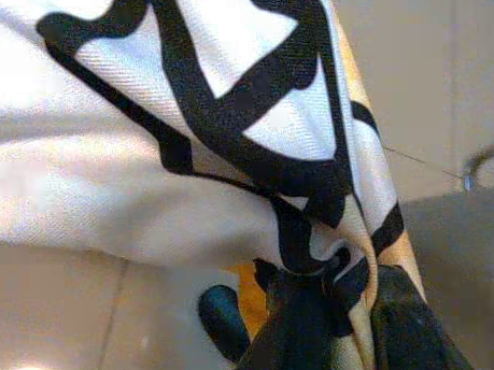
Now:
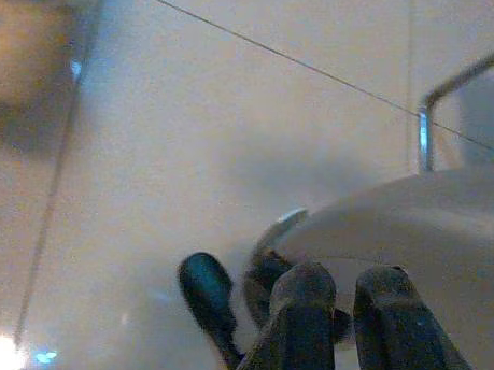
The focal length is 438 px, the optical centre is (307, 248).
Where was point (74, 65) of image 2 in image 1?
hidden
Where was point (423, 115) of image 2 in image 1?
[467, 178]
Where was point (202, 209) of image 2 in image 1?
hidden
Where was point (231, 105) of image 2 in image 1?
hidden
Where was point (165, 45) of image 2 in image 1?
hidden
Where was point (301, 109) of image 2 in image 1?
hidden
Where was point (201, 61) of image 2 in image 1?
hidden
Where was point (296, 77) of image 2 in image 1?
hidden
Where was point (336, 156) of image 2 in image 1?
hidden
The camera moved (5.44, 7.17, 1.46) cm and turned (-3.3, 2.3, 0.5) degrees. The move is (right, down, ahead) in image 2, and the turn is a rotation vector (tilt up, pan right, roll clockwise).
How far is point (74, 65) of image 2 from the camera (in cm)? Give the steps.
In image 1: hidden, so can't triangulate
Depth ≈ 56.7 cm
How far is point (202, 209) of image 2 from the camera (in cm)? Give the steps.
In image 1: hidden, so can't triangulate
Depth ≈ 63.4 cm
